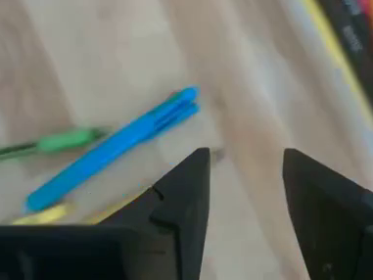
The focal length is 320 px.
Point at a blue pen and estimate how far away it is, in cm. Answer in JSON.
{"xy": [114, 148], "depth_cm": 21.0}
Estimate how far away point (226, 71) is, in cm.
22.6
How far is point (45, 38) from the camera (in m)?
0.224
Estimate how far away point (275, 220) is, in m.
0.220
